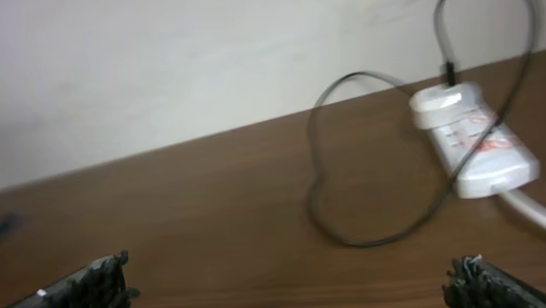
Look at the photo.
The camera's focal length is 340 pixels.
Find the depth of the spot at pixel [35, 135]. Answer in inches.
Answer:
about 29.7 inches
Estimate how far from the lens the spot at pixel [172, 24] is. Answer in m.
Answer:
about 0.581 meters
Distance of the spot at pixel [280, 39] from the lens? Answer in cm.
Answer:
about 56.2 centimeters
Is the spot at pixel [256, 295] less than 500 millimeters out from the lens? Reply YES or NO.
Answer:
YES
